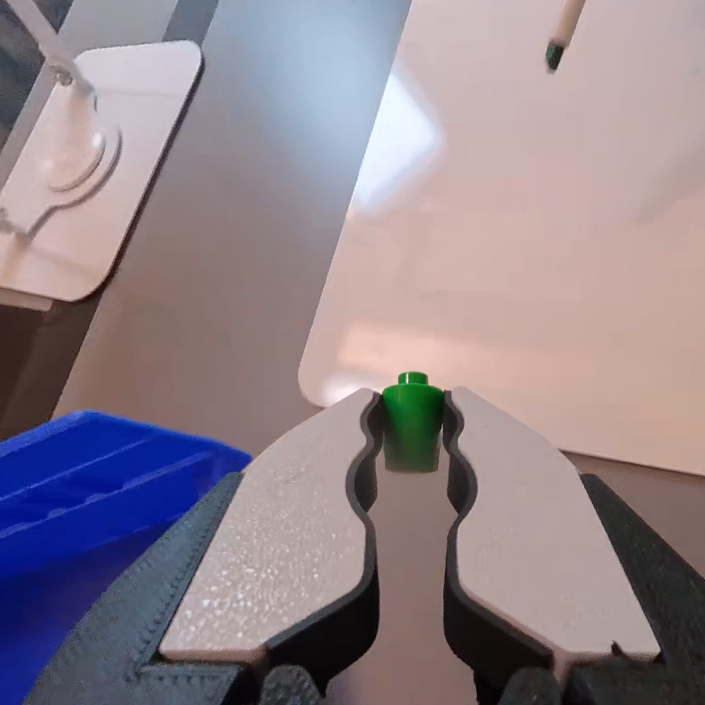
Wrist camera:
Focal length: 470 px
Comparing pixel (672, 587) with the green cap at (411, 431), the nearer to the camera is pixel (672, 587).
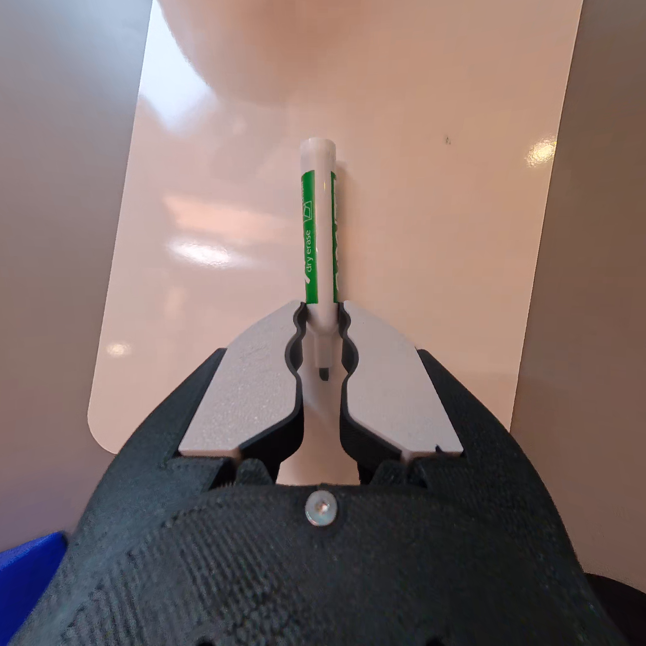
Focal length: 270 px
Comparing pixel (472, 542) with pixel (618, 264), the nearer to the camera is pixel (472, 542).
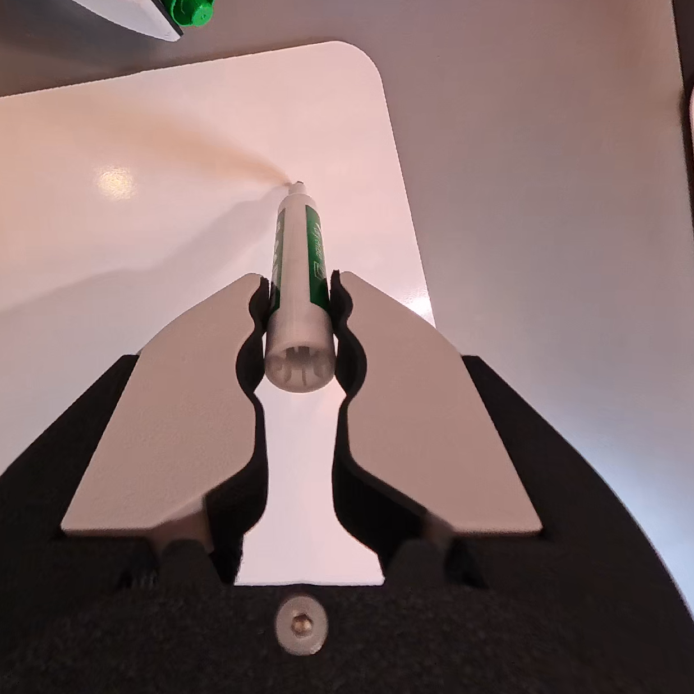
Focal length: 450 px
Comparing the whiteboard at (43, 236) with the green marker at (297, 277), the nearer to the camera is the green marker.
